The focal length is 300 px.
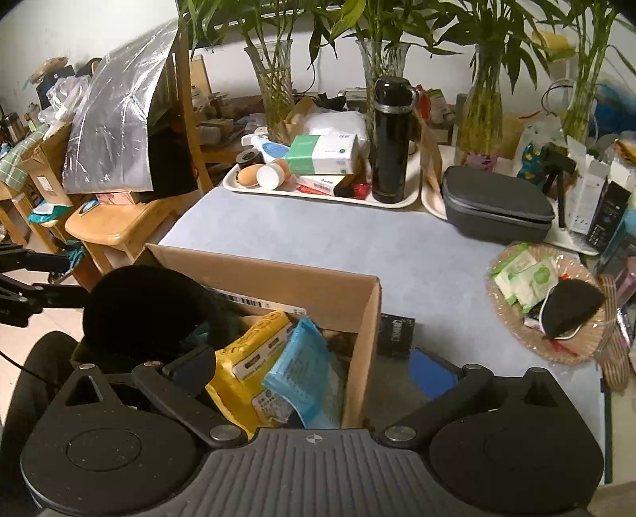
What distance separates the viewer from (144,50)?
0.586 m

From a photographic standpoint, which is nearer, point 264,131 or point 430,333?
point 430,333

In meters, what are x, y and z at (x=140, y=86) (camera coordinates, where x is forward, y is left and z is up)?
(0.589, 0.475, 0.518)

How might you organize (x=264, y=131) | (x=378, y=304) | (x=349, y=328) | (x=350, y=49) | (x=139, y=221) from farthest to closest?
(x=350, y=49) > (x=264, y=131) > (x=139, y=221) > (x=349, y=328) > (x=378, y=304)

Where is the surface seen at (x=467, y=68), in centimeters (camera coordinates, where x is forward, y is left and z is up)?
(76.2, -54.0, 73.6)

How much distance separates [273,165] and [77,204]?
827 millimetres

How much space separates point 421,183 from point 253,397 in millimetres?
557

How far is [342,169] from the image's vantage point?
0.558 m

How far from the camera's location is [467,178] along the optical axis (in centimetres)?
48.0

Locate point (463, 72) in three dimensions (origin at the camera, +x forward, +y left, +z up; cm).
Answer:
(77.8, -52.9, 72.7)

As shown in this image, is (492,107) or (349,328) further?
(492,107)

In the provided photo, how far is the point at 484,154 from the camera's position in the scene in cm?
54.1

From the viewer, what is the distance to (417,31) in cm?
36.9

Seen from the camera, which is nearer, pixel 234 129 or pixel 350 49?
pixel 350 49

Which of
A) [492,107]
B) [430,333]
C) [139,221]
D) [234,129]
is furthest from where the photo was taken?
[234,129]

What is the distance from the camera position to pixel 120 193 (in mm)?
722

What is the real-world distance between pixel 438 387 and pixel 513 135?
0.839 metres

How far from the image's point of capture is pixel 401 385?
34.7cm

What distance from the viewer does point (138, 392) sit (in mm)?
68

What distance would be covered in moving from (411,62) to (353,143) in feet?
2.088

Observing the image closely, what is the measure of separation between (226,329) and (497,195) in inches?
18.52

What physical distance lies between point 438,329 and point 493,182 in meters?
0.308

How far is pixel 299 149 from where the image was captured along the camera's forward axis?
0.571 metres
